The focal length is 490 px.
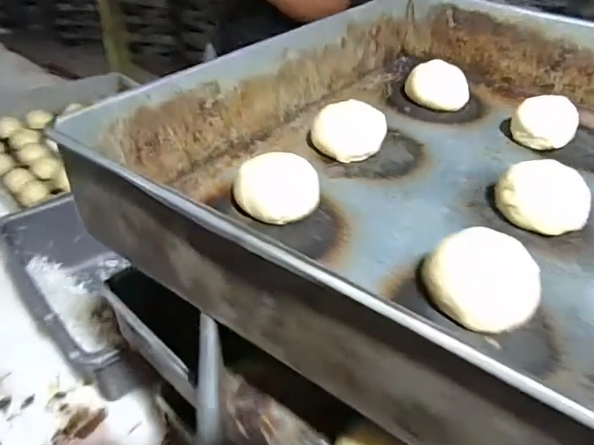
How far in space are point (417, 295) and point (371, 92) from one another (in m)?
0.26

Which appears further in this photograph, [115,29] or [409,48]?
[115,29]

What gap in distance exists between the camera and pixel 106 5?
8.254 feet

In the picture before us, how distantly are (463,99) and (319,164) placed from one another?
168mm

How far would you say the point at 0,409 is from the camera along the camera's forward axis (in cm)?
59.3

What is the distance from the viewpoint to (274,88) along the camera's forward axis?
37.9cm

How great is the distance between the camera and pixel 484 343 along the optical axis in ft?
0.77

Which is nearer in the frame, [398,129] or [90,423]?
[398,129]

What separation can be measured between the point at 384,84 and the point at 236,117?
0.19m

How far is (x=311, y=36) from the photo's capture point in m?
0.40

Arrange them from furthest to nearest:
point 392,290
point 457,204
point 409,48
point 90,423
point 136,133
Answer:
1. point 90,423
2. point 409,48
3. point 457,204
4. point 136,133
5. point 392,290

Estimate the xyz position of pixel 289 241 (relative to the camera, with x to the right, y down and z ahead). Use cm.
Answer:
(-0.4, 1.1, 28.8)

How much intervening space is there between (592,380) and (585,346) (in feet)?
0.07

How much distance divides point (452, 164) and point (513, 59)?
0.18 meters

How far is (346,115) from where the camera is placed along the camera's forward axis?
0.37 metres

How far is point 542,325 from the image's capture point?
0.25m

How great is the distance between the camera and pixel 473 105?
0.45 m

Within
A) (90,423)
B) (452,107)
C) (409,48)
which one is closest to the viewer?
(452,107)

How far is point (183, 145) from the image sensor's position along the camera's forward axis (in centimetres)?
32.2

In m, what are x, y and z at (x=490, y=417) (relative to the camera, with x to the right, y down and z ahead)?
(0.063, 0.063, 0.156)

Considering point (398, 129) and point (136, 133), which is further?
point (398, 129)

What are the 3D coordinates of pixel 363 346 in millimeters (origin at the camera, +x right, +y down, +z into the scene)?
(25, 46, 180)

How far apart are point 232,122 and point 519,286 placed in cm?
21.9
